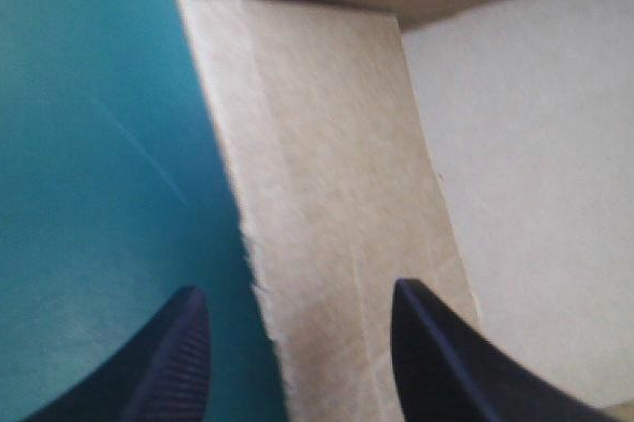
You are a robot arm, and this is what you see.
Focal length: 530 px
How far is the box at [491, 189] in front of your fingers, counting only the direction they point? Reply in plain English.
Roughly 12.0 centimeters.
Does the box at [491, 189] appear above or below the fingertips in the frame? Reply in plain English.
The box at [491, 189] appears above the fingertips in the frame.
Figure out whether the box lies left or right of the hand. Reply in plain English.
Right, judging by the image.
